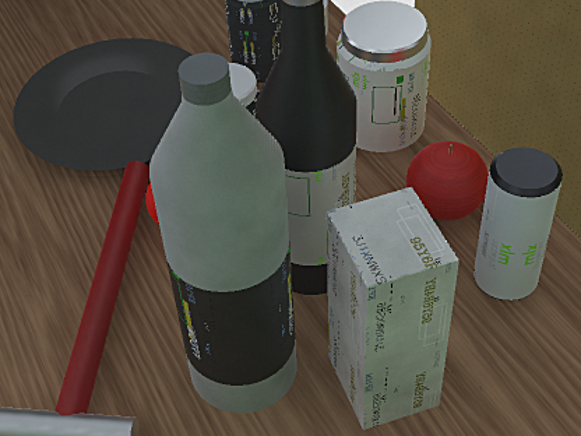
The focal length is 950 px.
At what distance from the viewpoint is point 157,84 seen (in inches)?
40.62

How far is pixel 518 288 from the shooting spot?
80.7cm

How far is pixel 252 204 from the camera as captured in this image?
590mm

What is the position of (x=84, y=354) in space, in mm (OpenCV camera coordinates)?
(-168, 111, 769)

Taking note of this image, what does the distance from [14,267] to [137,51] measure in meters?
0.315

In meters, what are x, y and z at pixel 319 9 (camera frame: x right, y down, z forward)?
(0.019, -0.142, 0.649)

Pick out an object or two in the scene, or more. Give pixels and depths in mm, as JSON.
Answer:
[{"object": "can", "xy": [516, 222], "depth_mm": 748}, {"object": "hammer", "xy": [88, 348], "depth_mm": 773}, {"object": "plate", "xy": [101, 104], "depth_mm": 1014}, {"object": "bottle", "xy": [309, 123], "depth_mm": 693}]

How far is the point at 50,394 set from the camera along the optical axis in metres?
0.773

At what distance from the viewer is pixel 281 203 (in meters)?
0.620

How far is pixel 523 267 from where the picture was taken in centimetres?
78.7

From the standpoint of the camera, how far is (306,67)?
0.676m

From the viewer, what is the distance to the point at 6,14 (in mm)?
1143
